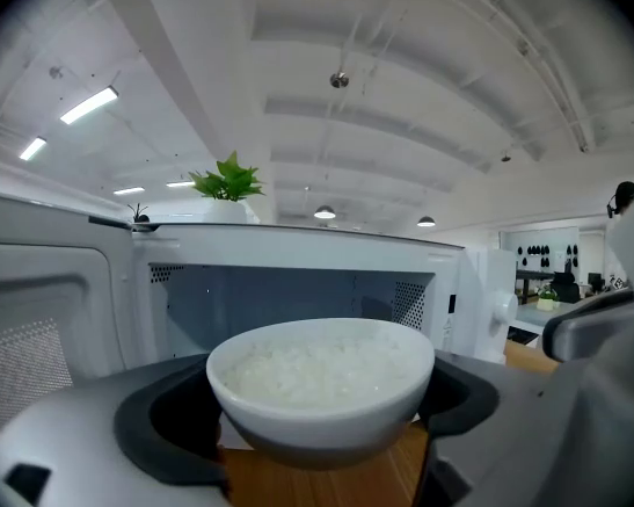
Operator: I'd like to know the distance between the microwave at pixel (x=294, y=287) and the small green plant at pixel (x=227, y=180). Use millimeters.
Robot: 254
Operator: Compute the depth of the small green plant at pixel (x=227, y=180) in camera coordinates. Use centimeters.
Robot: 20.5
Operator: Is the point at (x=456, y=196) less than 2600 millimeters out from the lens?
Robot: Nope
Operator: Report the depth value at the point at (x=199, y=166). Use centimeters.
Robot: 348.4
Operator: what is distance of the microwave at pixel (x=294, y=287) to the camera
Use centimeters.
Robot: 38.3
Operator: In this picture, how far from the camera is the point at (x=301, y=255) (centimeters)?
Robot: 14.0
